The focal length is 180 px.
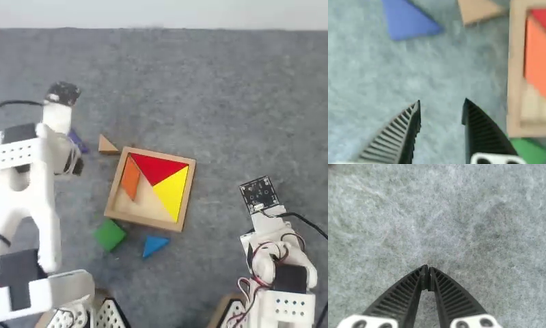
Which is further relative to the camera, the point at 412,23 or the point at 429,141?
the point at 429,141

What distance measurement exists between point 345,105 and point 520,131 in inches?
7.31

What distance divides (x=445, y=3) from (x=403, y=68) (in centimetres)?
7.2

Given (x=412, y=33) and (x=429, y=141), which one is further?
(x=429, y=141)

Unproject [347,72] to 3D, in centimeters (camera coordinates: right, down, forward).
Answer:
(-9.2, -0.9, 18.4)

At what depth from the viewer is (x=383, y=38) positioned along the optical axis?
6.70 inches

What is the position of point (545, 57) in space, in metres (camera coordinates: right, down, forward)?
(0.095, -0.022, 0.155)

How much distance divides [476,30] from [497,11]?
0.02 metres

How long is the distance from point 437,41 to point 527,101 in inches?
4.06

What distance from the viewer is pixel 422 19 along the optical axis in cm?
15.3

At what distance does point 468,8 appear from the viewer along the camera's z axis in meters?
0.15

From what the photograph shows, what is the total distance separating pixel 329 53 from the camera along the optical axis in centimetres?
18.1

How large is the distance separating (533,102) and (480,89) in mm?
51

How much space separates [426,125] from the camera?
19.1cm

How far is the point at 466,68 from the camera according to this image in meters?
0.17

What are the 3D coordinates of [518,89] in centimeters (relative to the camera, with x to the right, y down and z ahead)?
(7.7, 0.7, 16.8)

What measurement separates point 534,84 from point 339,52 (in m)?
0.19

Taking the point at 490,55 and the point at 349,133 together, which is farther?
the point at 349,133

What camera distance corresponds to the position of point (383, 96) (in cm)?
18.7

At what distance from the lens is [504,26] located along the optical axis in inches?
6.23

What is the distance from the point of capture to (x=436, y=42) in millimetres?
167
